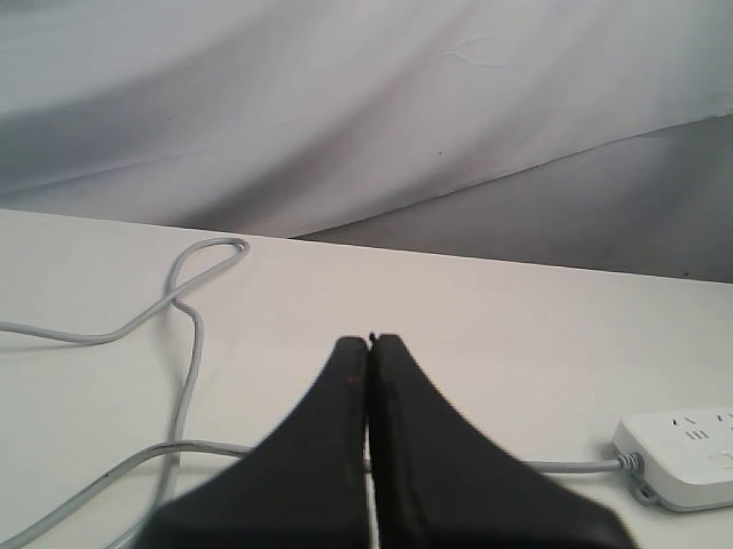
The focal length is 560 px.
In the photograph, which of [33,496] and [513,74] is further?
[513,74]

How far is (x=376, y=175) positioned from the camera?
37.88 inches

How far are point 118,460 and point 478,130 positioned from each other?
75.1cm

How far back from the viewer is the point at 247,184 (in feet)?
3.077

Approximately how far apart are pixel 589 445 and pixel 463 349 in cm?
14.1

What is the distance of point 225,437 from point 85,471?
8.9 centimetres

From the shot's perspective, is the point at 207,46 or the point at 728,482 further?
the point at 207,46

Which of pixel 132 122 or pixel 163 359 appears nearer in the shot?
pixel 163 359

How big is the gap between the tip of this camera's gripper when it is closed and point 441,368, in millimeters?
405

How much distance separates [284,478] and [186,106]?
2.913 feet

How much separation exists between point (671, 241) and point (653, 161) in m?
0.165

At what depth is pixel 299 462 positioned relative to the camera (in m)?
0.069

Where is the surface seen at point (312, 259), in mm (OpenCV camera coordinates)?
(-64, 12, 689)

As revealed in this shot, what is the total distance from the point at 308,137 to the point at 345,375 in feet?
2.790

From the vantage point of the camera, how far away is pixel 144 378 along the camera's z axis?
0.454 metres

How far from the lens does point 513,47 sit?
35.29 inches

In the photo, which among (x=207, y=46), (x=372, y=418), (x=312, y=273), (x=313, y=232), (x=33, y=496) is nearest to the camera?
(x=372, y=418)

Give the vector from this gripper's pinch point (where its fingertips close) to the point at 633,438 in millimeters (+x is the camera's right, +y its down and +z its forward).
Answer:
(191, 104, 288)

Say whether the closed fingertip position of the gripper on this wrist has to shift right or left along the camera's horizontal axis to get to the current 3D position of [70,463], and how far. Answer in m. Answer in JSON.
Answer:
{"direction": "left", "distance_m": 0.193}

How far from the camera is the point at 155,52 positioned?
0.838m

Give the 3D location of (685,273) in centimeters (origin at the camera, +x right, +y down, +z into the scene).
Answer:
(60.0, 4.7, 106.5)

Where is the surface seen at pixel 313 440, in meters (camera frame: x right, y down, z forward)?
(-0.007, 0.026, 0.075)

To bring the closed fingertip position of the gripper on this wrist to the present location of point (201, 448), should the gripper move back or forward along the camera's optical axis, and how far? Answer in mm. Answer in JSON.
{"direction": "forward", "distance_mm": 264}

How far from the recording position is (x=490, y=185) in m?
0.990

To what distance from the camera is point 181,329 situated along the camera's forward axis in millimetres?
517

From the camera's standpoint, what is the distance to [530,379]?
0.513 meters

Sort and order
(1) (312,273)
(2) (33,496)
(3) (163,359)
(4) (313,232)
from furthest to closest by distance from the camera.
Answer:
(4) (313,232) > (1) (312,273) > (3) (163,359) > (2) (33,496)
